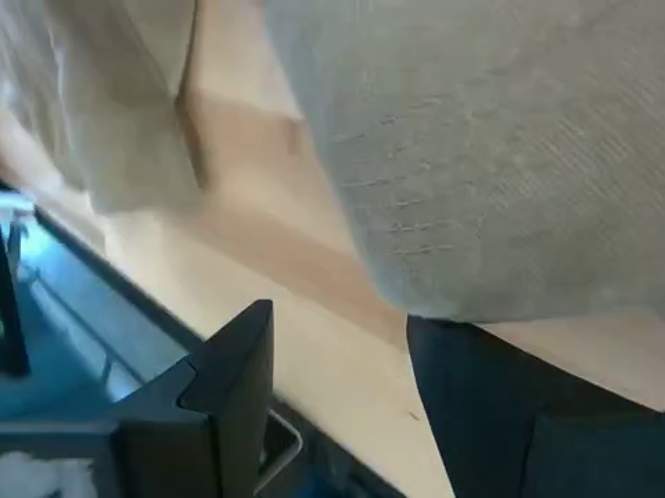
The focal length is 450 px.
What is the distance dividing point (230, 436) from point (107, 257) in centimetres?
31.0

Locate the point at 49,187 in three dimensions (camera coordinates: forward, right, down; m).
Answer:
(0.364, -0.239, -0.052)

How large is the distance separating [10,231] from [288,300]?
1.257 ft

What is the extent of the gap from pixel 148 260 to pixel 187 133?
0.101 meters

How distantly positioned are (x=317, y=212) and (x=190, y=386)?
0.444ft

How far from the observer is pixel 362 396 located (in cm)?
20.2

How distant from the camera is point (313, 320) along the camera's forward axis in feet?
0.690

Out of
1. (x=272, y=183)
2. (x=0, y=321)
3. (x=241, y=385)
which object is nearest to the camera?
(x=241, y=385)

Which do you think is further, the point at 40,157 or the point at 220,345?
the point at 40,157

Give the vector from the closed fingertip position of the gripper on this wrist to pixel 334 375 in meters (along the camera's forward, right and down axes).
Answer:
(0.100, -0.004, 0.040)

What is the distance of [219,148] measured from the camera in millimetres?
221

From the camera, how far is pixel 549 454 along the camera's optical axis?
0.192 feet

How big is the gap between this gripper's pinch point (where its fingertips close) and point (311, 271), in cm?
9.6

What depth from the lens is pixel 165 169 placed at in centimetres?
22.6

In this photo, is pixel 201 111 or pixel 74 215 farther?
pixel 74 215

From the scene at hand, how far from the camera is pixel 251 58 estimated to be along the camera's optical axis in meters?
0.192

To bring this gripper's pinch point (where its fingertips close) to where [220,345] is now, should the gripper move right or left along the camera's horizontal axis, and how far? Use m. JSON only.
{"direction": "left", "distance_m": 0.024}

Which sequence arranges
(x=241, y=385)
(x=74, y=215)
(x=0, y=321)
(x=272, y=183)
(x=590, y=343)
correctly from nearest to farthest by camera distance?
(x=241, y=385) → (x=590, y=343) → (x=272, y=183) → (x=74, y=215) → (x=0, y=321)

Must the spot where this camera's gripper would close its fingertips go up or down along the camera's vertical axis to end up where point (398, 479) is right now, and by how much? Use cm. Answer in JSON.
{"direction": "down", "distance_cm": 8.4}

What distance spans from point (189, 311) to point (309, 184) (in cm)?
13.4

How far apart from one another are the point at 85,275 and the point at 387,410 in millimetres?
292

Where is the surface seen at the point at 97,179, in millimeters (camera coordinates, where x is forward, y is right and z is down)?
(216, -117, -35)

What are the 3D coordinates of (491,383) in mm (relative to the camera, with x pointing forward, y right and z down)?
(72, 25, 21)

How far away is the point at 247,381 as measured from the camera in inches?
2.80

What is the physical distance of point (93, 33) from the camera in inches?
7.75

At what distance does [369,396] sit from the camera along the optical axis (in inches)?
7.84

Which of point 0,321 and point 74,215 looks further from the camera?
point 0,321
